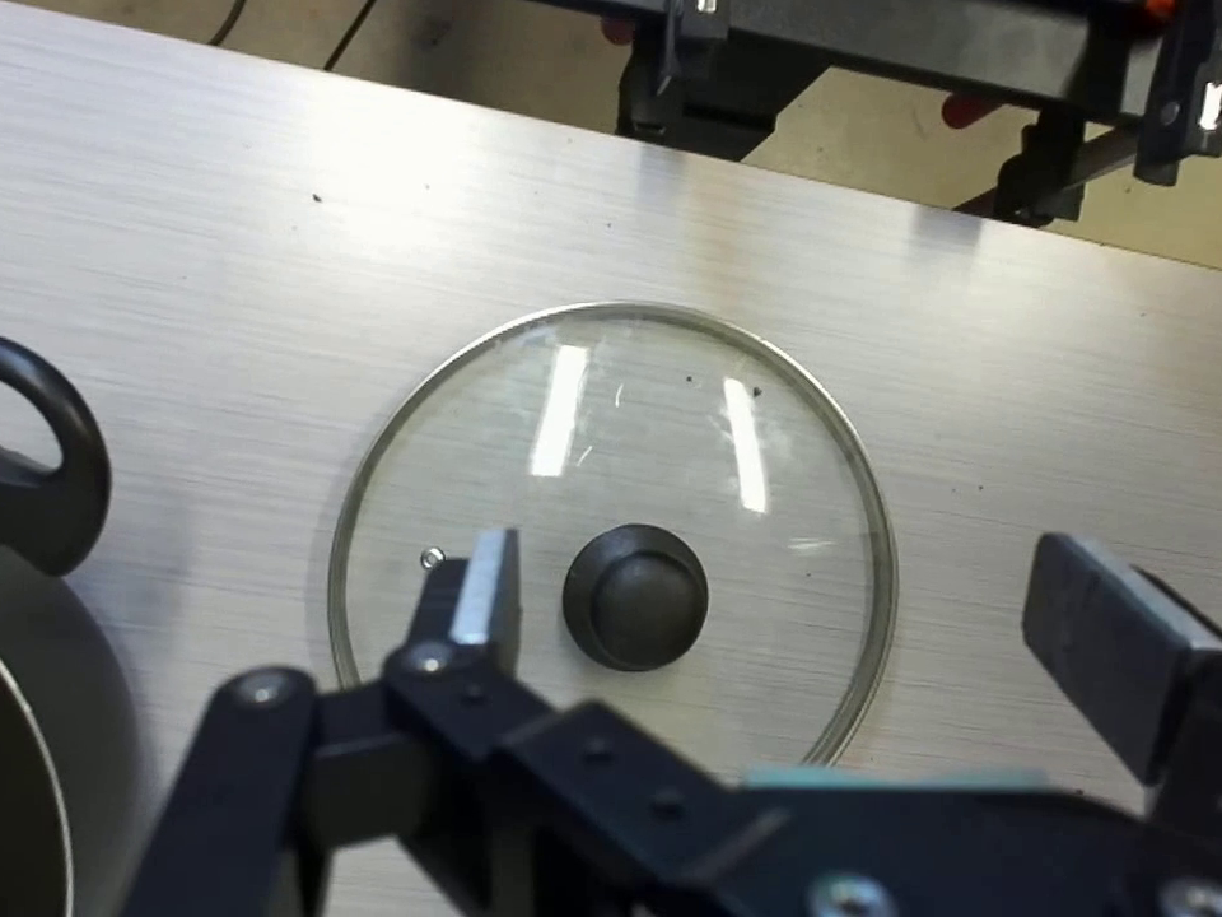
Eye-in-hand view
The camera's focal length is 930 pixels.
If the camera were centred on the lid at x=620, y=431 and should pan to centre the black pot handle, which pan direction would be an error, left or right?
right
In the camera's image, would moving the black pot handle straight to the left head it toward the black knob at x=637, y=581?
no
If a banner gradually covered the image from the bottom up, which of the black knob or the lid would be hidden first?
the black knob
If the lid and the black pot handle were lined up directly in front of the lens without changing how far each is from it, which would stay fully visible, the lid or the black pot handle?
the black pot handle
